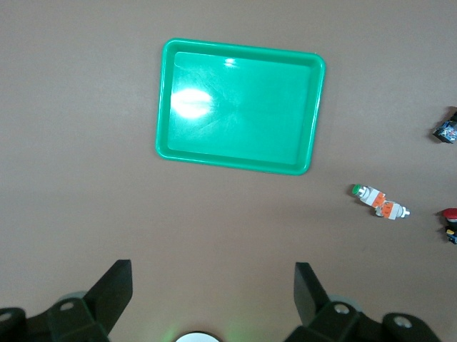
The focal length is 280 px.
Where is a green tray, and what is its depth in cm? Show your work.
Position in the image: (238, 107)
Opposite edges: (159, 98), (317, 116)
Size in pixels = √((317 − 159)² + (116 − 98)²) = 159 px
Physical size ≈ 33.4 cm
Distance = focal length × physical size ÷ size in pixels = 280 × 33.4 ÷ 159 = 58.8 cm
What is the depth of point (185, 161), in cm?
60.5
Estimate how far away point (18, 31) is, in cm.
59.5
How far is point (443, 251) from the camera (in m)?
0.643
